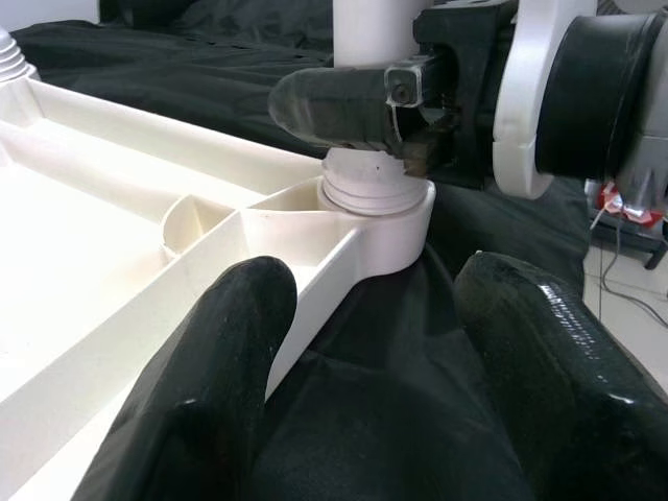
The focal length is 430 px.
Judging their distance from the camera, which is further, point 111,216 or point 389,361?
point 111,216

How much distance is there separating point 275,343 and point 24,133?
0.955 feet

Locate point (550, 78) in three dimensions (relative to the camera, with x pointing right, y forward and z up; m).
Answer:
(0.055, 0.110, 0.045)

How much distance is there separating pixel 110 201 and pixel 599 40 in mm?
258

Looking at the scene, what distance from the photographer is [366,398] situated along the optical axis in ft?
0.543

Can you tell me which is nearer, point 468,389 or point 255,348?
point 255,348

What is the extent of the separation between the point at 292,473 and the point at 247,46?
0.517 m

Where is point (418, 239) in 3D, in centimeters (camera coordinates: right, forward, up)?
(4.1, 22.1, 0.6)

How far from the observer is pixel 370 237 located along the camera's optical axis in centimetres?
20.8

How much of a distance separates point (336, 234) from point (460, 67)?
0.109m

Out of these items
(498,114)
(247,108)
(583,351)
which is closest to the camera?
(583,351)

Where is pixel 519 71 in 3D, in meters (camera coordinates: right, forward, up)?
(0.047, 0.110, 0.047)

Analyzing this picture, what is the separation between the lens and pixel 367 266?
220 millimetres

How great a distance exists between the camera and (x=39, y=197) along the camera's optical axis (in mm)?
268

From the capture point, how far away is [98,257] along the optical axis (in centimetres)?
22.2

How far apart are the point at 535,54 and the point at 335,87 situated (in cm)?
5.6

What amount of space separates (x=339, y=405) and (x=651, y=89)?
5.43 inches

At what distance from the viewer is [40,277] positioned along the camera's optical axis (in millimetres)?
211

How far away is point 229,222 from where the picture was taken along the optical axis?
7.89 inches

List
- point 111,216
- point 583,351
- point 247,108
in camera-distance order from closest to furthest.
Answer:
point 583,351 < point 111,216 < point 247,108

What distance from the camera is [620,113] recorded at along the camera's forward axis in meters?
0.105

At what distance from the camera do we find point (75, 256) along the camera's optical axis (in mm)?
223

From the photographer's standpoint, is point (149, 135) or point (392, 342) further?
point (149, 135)
